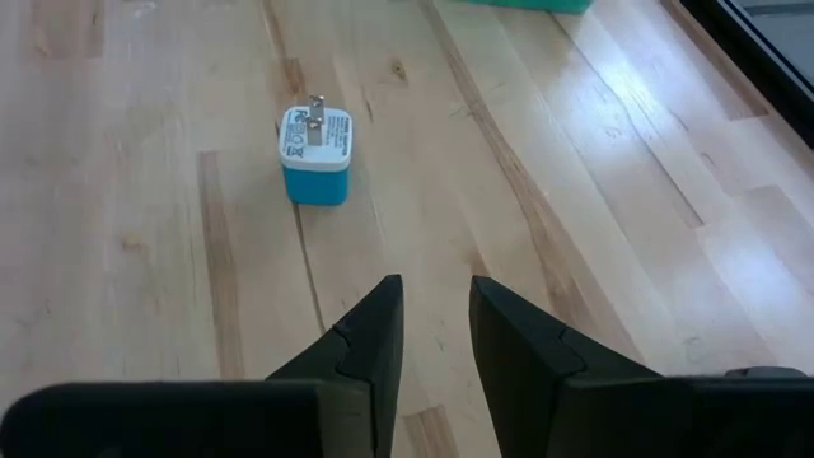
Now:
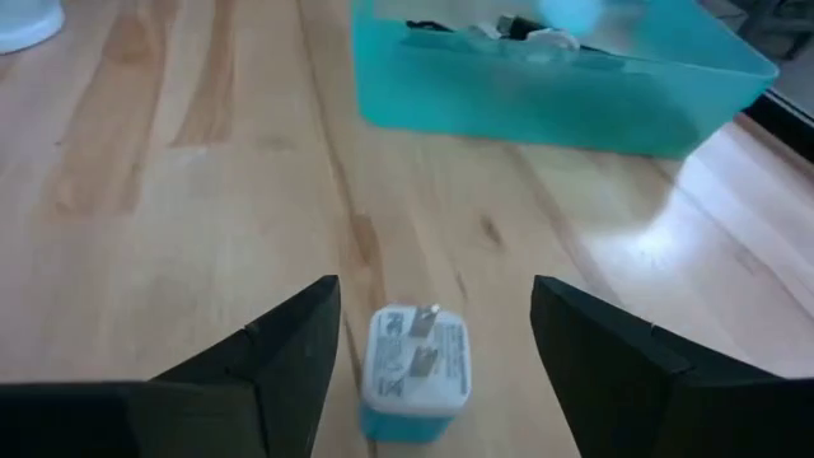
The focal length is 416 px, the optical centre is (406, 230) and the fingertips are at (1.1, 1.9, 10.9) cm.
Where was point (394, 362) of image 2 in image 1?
[298, 137]
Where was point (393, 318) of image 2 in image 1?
[299, 113]
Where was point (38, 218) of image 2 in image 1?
[25, 62]
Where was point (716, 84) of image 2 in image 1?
out of view
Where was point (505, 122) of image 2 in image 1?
out of view
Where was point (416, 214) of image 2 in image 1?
[337, 57]
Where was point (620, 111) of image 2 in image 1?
out of view
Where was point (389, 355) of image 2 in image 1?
[295, 134]
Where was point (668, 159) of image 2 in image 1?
[565, 14]
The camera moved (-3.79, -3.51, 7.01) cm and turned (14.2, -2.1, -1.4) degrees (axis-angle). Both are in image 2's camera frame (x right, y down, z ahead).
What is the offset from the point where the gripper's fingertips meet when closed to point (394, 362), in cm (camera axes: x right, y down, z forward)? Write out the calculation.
Same point in image 1: (298, 137)
Lens distortion: small
Corrected for the turn = (298, 137) rotated by (-14.2, 2.1, 1.4) degrees = (318, 240)
Disparity in y = 240 − 362 = -122 px
Pixels from centre = 240 − 230 = 10 px
Depth = (focal length × move down − pixels from centre × move ahead) / disparity = (416 × (-3.51) − 10 × 7.01) / (-122) = (-1460.16 − 70.1) / (-122) = -1530.26 / (-122) = 12.5 cm
Right of the camera = (x − centre x) × depth / focal length = (394 − 406) × 12.5 / 416 = -0.4 cm
Down from the camera = (y − centre y) × depth / focal length = (362 − 230) × 12.5 / 416 = 4.0 cm
Offset = (right, down, depth) − fingertips = (-0.4, 4.0, 12.5) − (1.1, 1.9, 10.9) = (-1.5, 2.1, 1.6) cm
Between the fingers? no
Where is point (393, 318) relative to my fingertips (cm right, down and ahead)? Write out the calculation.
Same point in image 1: (299, 113)
Lens distortion: small
Corrected for the turn = (299, 113) rotated by (-14.2, 2.1, 1.4) degrees = (320, 217)
Disparity in y = 217 − 318 = -101 px
Pixels from centre = 217 − 230 = -13 px
Depth = (focal length × move down − pixels from centre × move ahead) / disparity = (416 × (-3.51) − (-13) × 7.01) / (-101) = (-1460.16 − (-91.13)) / (-101) = -1369.03 / (-101) = 13.6 cm
Right of the camera = (x − centre x) × depth / focal length = (393 − 406) × 13.6 / 416 = -0.4 cm
Down from the camera = (y − centre y) × depth / focal length = (318 − 230) × 13.6 / 416 = 2.9 cm
Offset = (right, down, depth) − fingertips = (-0.4, 2.9, 13.6) − (1.1, 1.9, 10.9) = (-1.5, 1.0, 2.7) cm
Between the fingers? no
